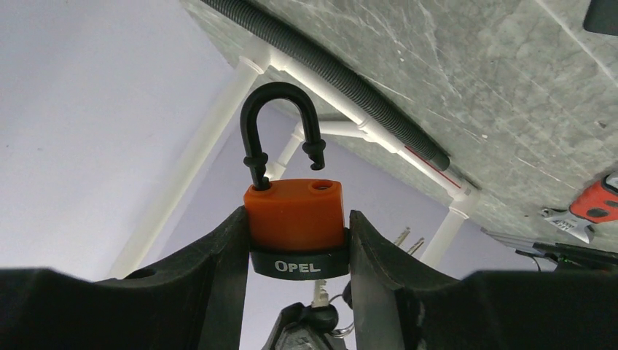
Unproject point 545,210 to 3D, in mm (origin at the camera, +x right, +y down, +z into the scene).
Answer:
(298, 47, 404)

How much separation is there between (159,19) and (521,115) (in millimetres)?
482

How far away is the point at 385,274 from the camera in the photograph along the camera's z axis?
7.0cm

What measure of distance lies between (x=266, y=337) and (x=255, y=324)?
4.4cm

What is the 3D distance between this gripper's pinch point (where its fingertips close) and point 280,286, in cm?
75.2

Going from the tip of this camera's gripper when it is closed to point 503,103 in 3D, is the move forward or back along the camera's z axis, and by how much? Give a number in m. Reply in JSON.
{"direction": "forward", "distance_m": 0.097}

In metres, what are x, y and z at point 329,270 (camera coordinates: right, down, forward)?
(0.007, 0.042, 0.138)

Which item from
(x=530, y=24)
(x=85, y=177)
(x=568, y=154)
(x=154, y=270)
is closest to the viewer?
(x=154, y=270)

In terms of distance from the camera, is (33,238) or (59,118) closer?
(59,118)

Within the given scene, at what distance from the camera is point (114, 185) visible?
0.584 meters

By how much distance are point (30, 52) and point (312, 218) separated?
0.403 meters

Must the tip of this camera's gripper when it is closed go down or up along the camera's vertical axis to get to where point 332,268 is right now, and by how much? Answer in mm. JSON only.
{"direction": "down", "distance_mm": 23}

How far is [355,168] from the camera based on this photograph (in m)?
0.854

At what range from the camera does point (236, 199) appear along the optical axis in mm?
883

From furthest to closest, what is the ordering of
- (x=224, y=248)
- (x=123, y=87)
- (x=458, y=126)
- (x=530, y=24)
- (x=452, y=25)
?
1. (x=123, y=87)
2. (x=458, y=126)
3. (x=452, y=25)
4. (x=530, y=24)
5. (x=224, y=248)

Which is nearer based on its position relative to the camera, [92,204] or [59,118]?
[59,118]

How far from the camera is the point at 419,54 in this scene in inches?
9.82

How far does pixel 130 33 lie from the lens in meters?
0.436

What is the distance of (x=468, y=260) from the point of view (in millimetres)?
816

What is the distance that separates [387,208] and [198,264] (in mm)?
791

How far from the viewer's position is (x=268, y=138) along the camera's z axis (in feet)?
2.946

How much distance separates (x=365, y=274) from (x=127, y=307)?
0.061m

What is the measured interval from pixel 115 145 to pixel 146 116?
7.2 centimetres

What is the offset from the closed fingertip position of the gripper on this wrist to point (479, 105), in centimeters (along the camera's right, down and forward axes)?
(14.7, -7.7, 11.9)

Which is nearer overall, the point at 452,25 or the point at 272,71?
the point at 452,25

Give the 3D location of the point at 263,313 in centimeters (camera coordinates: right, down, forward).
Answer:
(-13.6, 37.2, 83.7)

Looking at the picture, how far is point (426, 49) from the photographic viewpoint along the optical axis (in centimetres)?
23.8
